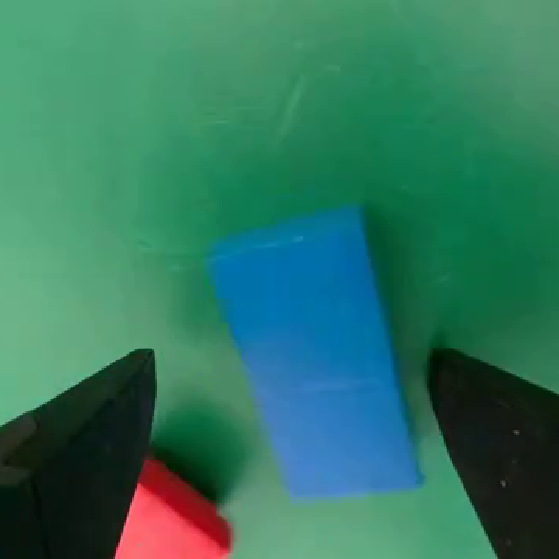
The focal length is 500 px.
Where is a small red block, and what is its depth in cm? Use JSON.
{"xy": [171, 520], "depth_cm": 13.2}
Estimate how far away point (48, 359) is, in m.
0.146
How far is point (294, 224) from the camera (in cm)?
10.6
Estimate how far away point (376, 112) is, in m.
0.100
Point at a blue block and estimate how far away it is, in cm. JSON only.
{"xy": [317, 357], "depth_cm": 10.4}
